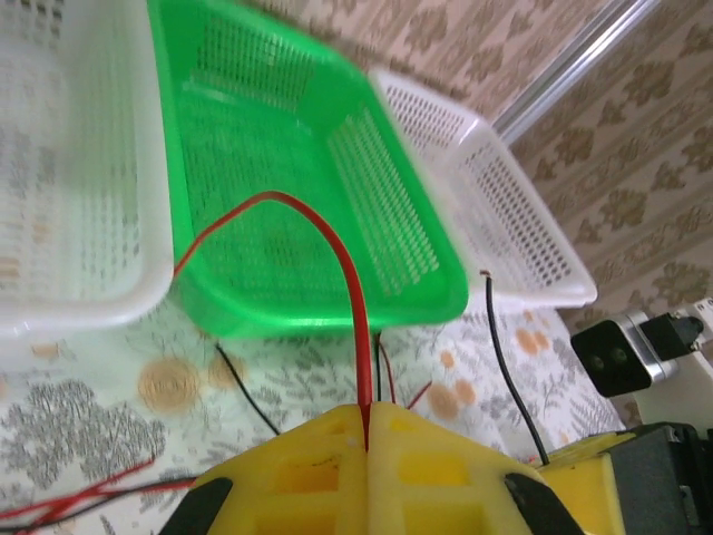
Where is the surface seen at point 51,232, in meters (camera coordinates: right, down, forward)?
(-0.217, -0.025, 0.302)

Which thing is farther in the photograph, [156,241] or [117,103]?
[117,103]

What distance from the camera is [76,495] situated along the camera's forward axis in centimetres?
23.5

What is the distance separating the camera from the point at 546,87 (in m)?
0.754

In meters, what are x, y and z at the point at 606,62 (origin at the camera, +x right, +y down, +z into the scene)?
(0.407, -0.339, 0.709)

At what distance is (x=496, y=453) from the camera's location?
2.75 inches

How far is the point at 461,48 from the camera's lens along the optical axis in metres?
0.656

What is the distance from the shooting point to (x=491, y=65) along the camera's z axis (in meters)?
0.704

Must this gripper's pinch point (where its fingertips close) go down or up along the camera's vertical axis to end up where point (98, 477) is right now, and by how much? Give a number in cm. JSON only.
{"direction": "down", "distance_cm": 8.5}

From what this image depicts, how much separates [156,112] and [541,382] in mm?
523

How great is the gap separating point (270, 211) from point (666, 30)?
2.160 feet

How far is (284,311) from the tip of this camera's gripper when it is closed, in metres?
0.176

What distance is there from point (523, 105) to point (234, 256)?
64.2 centimetres

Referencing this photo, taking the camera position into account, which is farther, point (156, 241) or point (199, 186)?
point (199, 186)

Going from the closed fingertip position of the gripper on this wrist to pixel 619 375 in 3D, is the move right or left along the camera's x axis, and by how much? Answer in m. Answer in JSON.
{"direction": "right", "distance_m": 0.144}

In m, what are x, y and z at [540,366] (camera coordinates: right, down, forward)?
(0.242, 0.131, 0.579)

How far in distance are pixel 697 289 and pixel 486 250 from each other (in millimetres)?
294

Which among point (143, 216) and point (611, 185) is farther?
point (611, 185)

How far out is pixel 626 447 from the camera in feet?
0.618

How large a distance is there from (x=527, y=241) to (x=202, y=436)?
1.649 ft

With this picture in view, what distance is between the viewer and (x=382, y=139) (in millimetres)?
492

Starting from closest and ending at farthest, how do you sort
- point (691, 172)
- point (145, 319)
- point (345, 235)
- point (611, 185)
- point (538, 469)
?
1. point (538, 469)
2. point (145, 319)
3. point (345, 235)
4. point (691, 172)
5. point (611, 185)

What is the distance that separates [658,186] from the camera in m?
0.644

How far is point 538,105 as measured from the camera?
0.776 meters

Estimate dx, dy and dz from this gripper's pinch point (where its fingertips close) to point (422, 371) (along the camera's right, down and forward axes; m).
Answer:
(0.062, 0.072, 0.352)

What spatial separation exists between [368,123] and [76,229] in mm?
326

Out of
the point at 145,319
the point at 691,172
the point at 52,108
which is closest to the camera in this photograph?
the point at 145,319
